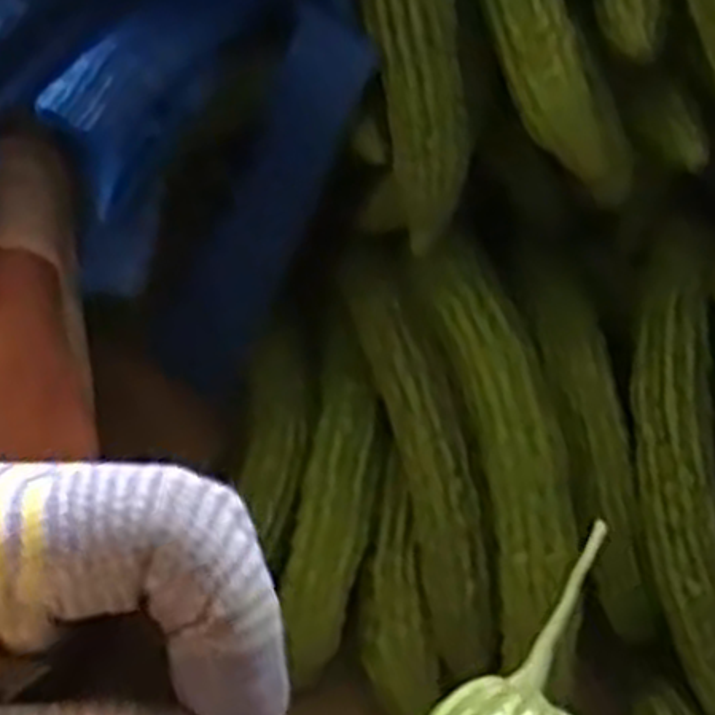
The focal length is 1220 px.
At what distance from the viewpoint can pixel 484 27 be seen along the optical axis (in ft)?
2.057

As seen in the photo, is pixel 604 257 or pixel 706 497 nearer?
pixel 706 497

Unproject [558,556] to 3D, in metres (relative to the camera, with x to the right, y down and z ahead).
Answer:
(0.096, 0.095, 0.593)

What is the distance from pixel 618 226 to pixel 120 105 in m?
0.291

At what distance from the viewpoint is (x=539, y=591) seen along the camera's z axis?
59.7 cm

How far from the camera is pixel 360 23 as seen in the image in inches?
24.34

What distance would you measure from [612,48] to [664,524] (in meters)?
0.242

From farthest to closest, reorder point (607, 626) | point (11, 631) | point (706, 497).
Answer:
point (607, 626), point (706, 497), point (11, 631)

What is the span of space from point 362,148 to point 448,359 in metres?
0.121

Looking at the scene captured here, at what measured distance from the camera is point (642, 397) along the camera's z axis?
63.7cm

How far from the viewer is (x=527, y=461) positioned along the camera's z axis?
0.604m

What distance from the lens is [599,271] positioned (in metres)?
0.712

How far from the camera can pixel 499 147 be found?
0.666m

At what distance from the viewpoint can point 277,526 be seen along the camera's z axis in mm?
653

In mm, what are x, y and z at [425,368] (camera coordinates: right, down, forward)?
(37, 6, 656)

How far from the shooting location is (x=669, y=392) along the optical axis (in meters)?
0.623

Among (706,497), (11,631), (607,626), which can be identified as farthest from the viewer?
(607,626)

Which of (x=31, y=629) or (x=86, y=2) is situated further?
(x=86, y=2)

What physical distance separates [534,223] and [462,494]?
0.165 meters

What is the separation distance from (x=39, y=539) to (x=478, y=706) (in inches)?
5.53

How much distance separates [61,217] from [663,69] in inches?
12.91

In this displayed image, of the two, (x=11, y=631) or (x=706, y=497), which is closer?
(x=11, y=631)

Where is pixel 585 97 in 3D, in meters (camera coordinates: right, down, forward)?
(0.112, -0.128, 0.599)
